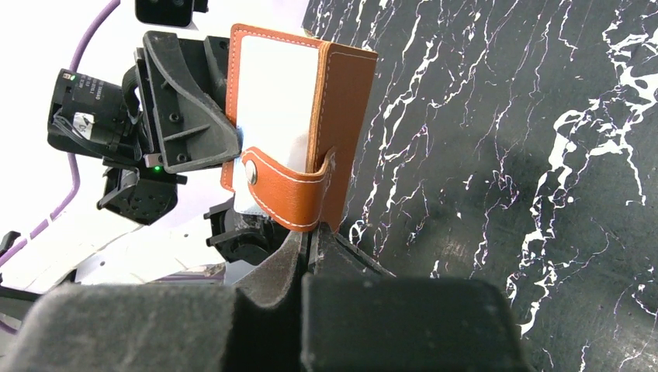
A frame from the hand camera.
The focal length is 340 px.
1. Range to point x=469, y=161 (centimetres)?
The camera is 34.2 centimetres from point x=469, y=161.
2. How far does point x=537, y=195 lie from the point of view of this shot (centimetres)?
Close to 28.5 centimetres.
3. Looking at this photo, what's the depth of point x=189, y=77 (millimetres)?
It's 228 millimetres away.
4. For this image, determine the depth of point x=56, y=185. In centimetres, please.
It's roughly 63.6 centimetres from the lens.
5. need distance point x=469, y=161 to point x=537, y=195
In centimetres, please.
Best guess: 7.5 centimetres.
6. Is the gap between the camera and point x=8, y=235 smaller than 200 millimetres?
no
